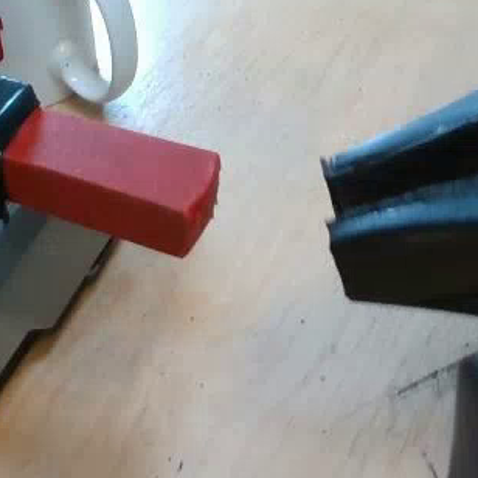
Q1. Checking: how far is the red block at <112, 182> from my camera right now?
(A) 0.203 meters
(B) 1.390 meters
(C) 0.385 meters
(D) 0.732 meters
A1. (A)

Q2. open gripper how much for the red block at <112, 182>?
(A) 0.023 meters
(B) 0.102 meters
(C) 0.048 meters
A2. (A)

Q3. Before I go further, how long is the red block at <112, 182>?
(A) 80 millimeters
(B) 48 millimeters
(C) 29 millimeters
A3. (B)

